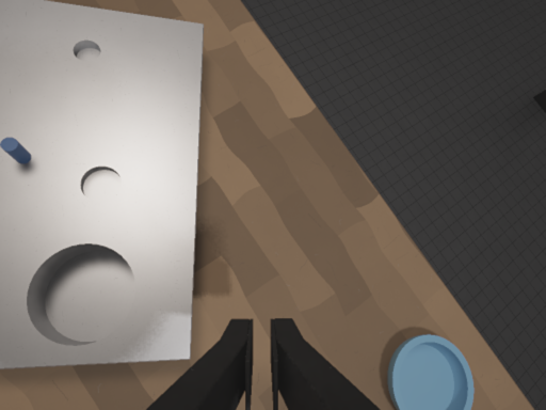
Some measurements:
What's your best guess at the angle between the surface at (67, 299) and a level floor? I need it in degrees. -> 0 degrees
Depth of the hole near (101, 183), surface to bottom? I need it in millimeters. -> 6mm
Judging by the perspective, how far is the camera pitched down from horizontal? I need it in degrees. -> 69 degrees
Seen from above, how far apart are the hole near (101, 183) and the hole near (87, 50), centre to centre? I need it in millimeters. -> 87mm
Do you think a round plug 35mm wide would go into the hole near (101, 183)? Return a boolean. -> false
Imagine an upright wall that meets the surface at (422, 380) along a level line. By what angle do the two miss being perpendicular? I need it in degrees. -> 0 degrees
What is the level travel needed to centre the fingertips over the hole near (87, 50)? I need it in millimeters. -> 191mm
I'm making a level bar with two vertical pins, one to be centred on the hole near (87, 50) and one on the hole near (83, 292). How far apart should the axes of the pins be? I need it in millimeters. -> 144mm
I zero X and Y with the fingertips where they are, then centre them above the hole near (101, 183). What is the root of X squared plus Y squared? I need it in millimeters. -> 113mm
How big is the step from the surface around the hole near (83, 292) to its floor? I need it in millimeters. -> 23mm
